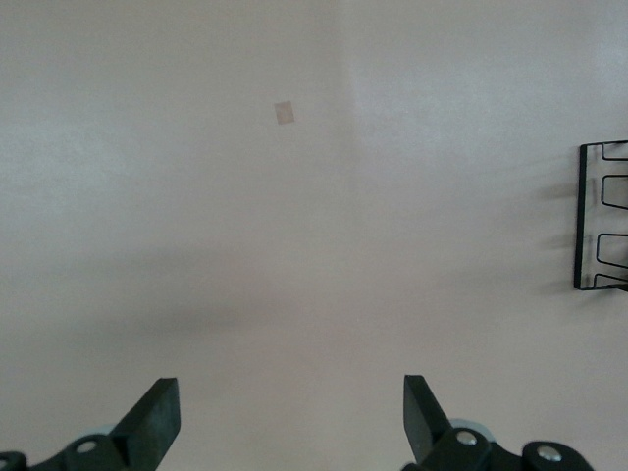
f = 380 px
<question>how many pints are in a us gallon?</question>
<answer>8 pints</answer>
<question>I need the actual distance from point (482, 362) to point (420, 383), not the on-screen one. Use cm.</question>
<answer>About 55cm</answer>
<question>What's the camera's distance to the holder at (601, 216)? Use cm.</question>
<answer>About 58cm</answer>
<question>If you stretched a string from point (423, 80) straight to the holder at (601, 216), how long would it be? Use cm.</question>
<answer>About 35cm</answer>
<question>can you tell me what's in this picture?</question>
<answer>a gripper's two dark fingers reach in over a plain pale surface, with a black wire rack partly in view on the right and a small tan square farther back.</answer>
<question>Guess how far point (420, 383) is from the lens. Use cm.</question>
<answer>About 14cm</answer>
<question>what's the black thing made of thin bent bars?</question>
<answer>it looks like a wire rack or holder, partly cut off by the edge of the photo.</answer>
